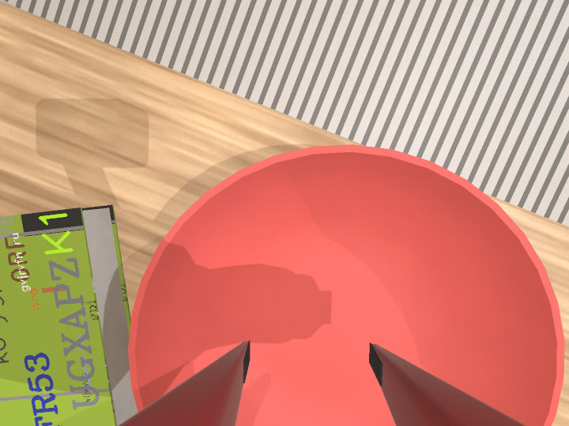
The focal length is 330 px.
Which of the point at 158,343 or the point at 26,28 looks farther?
the point at 26,28

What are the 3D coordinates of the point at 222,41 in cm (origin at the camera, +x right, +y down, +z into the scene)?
(-20.0, -55.4, 106.1)

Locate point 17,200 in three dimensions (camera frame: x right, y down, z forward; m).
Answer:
(-0.148, -0.007, 0.182)

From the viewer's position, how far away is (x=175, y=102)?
175 mm

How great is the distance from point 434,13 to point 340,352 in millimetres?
1185

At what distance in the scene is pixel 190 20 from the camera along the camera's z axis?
3.480ft

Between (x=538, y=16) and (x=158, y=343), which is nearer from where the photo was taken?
(x=158, y=343)

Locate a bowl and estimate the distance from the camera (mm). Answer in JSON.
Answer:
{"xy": [346, 285], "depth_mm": 174}

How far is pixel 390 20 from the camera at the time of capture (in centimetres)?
103.4

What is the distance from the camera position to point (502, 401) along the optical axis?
5.97 inches

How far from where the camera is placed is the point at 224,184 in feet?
0.446

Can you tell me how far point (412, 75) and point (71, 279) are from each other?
112.5 centimetres

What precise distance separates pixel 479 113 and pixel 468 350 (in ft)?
3.593

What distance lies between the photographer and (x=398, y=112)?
1054 mm

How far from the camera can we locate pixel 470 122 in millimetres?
1047

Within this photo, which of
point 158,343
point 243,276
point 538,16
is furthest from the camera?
point 538,16

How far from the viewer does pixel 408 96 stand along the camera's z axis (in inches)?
41.31

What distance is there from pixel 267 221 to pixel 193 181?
0.048 m
